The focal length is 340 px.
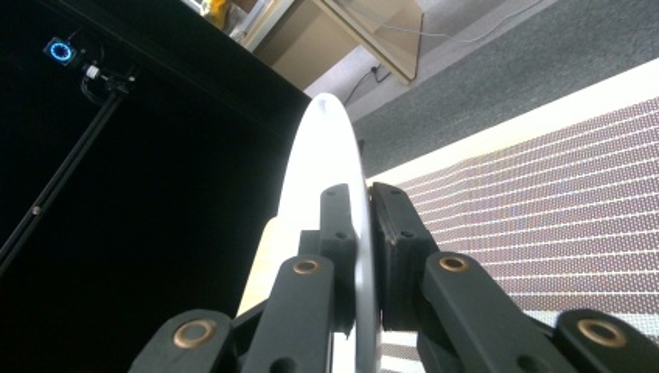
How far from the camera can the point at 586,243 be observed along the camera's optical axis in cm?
23.3

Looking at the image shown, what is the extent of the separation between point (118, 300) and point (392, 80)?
1603 mm

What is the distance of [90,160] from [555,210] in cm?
136.6

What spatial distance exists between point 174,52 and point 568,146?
140.1 cm

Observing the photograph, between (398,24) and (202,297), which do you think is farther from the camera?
(398,24)

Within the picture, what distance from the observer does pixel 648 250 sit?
205mm

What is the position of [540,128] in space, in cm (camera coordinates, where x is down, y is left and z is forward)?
(-5.3, -18.9, 30.2)

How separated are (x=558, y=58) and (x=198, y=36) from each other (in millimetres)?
1277

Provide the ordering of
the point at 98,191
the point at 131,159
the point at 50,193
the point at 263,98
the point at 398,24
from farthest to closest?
the point at 398,24, the point at 263,98, the point at 131,159, the point at 98,191, the point at 50,193

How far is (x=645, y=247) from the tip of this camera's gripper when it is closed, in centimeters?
21.1

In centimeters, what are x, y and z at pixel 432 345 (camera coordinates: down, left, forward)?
(3.2, -2.1, 6.7)

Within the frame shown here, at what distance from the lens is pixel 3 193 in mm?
1019

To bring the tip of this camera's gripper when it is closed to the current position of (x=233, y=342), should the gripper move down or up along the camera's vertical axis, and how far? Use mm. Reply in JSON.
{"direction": "down", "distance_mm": 20}

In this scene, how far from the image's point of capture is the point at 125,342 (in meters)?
1.118

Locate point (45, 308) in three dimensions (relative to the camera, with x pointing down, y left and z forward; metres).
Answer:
(0.364, 0.851, 1.006)

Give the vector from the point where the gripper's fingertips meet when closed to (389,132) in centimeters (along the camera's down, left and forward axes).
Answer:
(-26.8, -28.1, 151.7)

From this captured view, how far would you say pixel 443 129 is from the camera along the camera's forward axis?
52.44 inches

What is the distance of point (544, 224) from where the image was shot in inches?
10.25

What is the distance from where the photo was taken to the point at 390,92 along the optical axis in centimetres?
179.7

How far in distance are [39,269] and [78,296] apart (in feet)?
0.443

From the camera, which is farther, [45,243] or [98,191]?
[98,191]

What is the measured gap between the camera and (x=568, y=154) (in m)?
0.271

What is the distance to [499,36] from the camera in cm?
133.4

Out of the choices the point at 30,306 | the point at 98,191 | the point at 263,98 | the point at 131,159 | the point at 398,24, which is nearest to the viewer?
the point at 30,306

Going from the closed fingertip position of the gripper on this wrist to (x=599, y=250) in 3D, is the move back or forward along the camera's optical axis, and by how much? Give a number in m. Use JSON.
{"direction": "forward", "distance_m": 0.112}

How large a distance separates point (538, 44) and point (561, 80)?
0.735 ft

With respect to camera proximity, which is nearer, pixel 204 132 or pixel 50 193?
pixel 50 193
